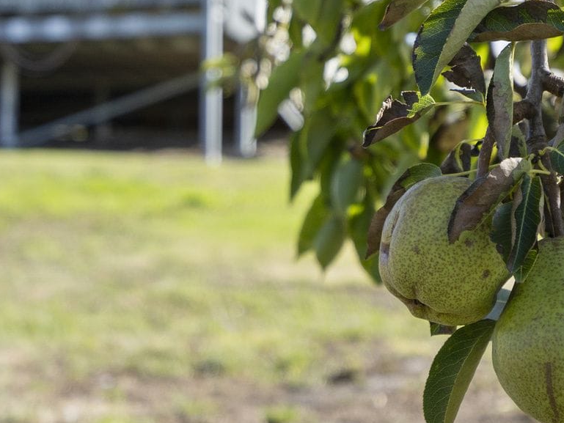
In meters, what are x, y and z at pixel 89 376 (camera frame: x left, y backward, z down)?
(0.99, -5.72, 0.85)

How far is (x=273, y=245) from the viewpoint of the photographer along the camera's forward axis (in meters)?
9.18

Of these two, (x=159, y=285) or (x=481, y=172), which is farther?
(x=159, y=285)

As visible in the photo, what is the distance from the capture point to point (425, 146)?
2.35m

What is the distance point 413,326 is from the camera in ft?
22.4

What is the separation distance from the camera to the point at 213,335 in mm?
6488

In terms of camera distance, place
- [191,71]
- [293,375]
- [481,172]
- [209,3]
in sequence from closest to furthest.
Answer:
1. [481,172]
2. [293,375]
3. [209,3]
4. [191,71]

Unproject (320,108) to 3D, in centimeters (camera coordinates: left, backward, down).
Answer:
(-8, -222, -21)

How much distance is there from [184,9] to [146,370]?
1081cm

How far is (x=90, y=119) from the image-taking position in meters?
17.7

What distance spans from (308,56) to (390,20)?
106cm

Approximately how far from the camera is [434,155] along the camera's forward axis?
7.22 feet

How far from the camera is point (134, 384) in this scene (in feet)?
18.4

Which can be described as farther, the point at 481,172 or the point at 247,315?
the point at 247,315

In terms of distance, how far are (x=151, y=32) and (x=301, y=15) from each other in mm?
13967

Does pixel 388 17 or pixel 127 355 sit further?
pixel 127 355

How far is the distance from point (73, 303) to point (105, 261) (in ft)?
4.40

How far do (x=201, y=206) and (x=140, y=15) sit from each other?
6.12 meters

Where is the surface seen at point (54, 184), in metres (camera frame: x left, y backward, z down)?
(2.28, -11.01, -0.27)

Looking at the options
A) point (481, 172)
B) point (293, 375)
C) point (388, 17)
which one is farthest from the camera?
point (293, 375)

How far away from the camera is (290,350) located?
6195 millimetres

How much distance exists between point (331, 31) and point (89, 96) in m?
18.1

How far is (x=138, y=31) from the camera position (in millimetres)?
15609
